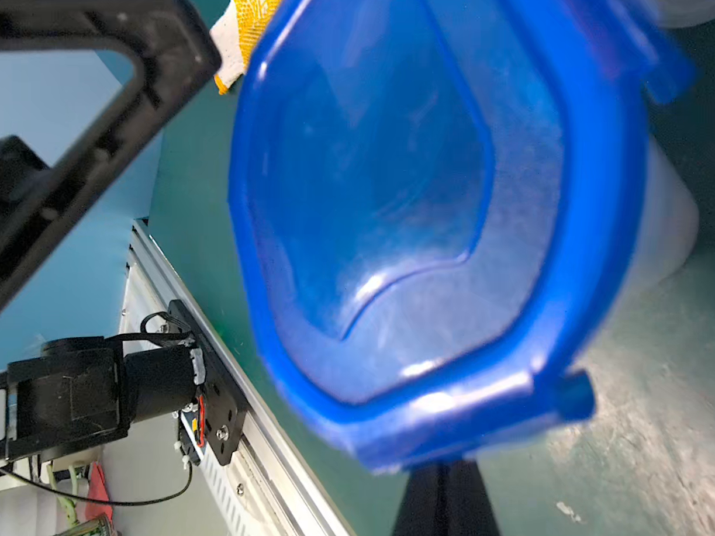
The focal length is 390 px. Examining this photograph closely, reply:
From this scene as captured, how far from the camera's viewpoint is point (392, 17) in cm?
6.6

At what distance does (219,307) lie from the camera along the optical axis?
465 mm

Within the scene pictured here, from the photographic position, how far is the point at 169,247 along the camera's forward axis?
587mm

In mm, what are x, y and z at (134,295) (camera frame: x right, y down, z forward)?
(-335, 34, 703)

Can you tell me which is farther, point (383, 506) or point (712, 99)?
point (383, 506)

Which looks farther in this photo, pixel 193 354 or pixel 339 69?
pixel 193 354

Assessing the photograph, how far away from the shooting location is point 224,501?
44.9 centimetres

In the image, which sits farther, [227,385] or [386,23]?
[227,385]

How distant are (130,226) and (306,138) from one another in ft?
2.253

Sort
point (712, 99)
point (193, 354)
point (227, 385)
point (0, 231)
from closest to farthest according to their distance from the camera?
point (0, 231)
point (712, 99)
point (227, 385)
point (193, 354)

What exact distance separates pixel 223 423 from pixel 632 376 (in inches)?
14.83

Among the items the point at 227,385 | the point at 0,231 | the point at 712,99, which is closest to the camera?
the point at 0,231

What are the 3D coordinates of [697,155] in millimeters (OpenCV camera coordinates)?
(136, -41, 131)

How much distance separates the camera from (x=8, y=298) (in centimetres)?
9.6

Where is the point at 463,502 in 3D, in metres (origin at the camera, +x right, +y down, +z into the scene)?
(0.019, 0.038, 0.071)

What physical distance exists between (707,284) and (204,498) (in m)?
0.509

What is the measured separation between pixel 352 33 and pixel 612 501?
0.200 metres

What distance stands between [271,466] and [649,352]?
0.328 metres

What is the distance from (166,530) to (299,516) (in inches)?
11.95

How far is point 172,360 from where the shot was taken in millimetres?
456

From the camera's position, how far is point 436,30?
60 millimetres

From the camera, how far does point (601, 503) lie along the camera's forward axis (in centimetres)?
16.8

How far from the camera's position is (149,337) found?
468mm
